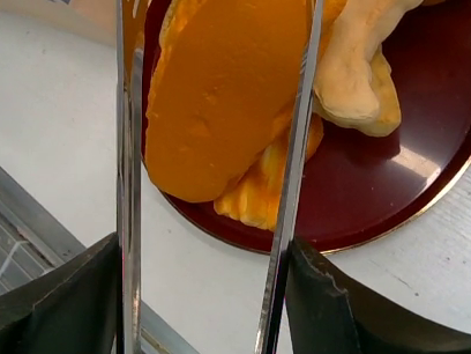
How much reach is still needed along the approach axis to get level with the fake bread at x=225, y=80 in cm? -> around 14.0 centimetres
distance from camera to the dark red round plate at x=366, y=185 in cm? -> around 35.3 centimetres
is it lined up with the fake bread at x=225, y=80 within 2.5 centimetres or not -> no
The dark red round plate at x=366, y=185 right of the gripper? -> yes
